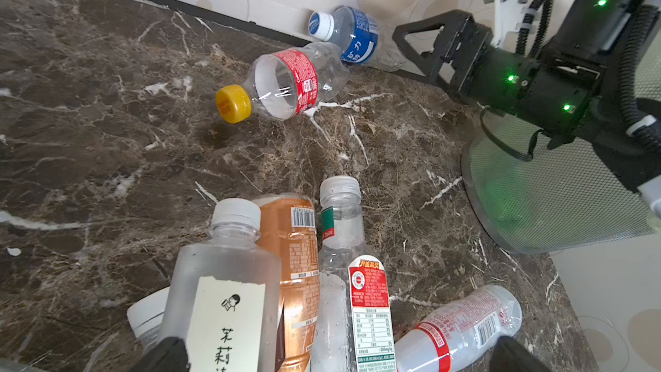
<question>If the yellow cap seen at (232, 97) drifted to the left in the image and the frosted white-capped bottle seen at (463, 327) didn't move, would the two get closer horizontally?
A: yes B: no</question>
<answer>B</answer>
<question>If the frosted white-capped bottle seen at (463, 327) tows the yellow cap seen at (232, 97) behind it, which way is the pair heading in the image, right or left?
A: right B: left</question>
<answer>A</answer>
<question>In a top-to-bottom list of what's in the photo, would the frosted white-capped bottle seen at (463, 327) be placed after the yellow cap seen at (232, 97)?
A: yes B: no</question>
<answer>A</answer>
